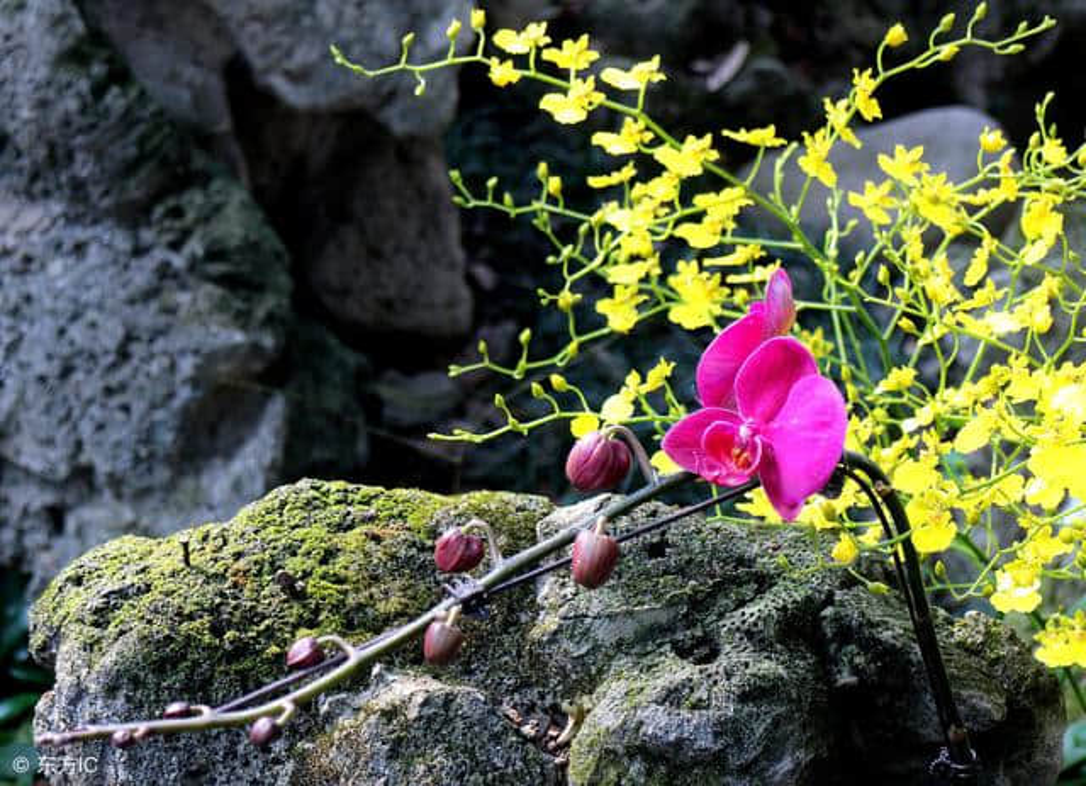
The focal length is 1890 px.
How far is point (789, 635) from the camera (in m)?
1.08
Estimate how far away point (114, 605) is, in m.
1.12
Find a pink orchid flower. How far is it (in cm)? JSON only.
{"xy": [762, 411], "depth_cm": 95.4}
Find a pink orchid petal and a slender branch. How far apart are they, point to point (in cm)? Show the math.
Pink orchid petal: at (803, 443), depth ≈ 93.0 cm
Slender branch: at (352, 651), depth ≈ 88.3 cm
Offset in the image plane ≈ 23.7 cm
Depth offset = 93.0 - 88.3 = 4.7 cm
Total distance = √(offset in the image plane² + depth offset²) = √(23.7² + 4.7²) = 24.2 cm
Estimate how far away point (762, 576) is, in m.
1.11
